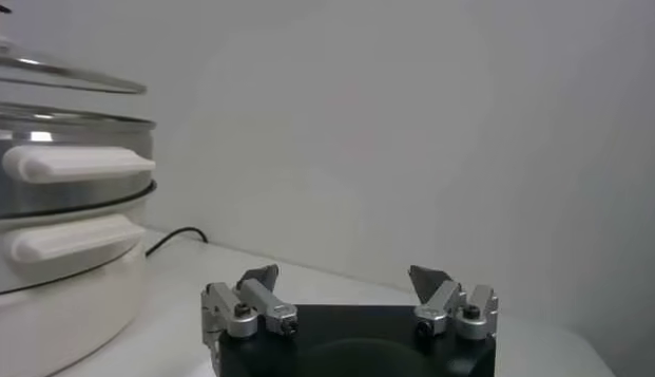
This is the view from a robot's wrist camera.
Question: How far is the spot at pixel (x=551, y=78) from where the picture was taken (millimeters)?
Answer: Maybe 444 mm.

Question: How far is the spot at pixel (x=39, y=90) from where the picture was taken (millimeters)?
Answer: Maybe 753 mm.

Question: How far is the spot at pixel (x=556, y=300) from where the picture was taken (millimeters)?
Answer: Maybe 479 mm.

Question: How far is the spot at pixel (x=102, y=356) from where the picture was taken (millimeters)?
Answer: Maybe 329 mm.

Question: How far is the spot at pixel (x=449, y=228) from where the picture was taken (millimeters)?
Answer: Maybe 512 mm.

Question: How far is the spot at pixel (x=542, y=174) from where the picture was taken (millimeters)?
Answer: Maybe 462 mm.

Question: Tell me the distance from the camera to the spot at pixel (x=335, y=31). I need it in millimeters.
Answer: Somewhere near 529 mm.

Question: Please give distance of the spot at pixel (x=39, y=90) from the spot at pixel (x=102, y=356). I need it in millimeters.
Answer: 702 mm

